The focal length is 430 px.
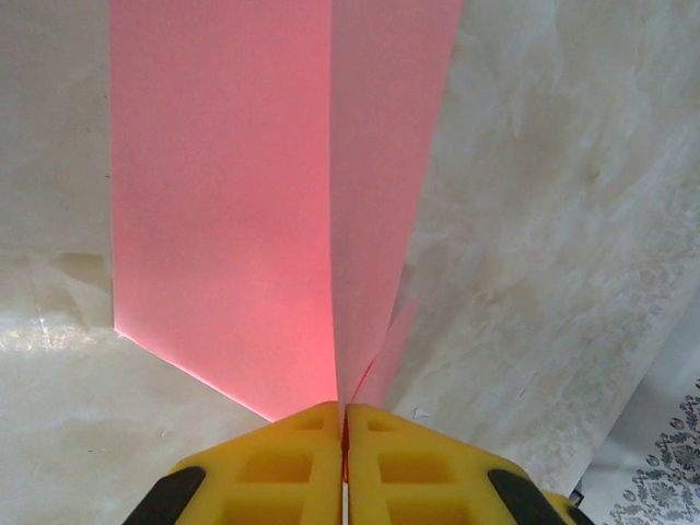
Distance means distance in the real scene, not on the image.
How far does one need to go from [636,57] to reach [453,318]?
5.92 inches

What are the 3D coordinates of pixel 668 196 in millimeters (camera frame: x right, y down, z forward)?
(233, -50, 304)

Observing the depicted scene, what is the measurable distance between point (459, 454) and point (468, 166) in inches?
4.75

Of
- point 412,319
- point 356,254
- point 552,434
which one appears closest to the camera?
point 356,254

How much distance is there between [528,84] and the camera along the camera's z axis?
0.164m

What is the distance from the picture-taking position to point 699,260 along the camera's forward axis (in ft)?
1.427

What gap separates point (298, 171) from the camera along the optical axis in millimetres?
121

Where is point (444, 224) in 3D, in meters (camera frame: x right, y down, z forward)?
(0.040, -0.016, 0.170)

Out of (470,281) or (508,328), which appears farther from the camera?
(508,328)

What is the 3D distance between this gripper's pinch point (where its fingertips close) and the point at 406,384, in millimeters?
116

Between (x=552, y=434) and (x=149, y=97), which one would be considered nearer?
(x=149, y=97)

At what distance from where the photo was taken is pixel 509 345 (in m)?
0.253

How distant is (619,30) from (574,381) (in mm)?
277

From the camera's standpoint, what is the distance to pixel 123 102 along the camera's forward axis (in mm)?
90

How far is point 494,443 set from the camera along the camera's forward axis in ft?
1.018

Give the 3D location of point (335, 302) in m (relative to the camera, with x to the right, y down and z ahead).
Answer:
(-0.003, 0.013, 0.151)

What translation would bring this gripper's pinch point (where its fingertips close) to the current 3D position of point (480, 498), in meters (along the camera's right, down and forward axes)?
(0.017, -0.004, -0.037)

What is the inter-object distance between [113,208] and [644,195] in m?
0.309

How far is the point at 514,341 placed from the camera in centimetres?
25.4

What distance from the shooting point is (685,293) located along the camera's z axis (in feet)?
1.512

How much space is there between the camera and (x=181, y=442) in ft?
0.455

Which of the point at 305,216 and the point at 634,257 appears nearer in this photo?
the point at 305,216

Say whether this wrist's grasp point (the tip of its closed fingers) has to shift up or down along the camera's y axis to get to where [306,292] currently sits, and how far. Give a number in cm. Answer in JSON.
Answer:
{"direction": "up", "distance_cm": 2.6}

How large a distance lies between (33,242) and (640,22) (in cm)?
24.5

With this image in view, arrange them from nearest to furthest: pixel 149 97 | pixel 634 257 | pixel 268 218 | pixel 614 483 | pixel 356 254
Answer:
pixel 149 97 → pixel 268 218 → pixel 356 254 → pixel 634 257 → pixel 614 483

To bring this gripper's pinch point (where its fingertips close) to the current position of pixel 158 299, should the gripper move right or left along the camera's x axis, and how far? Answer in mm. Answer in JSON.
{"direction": "left", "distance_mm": 50}

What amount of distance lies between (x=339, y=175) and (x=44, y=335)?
87mm
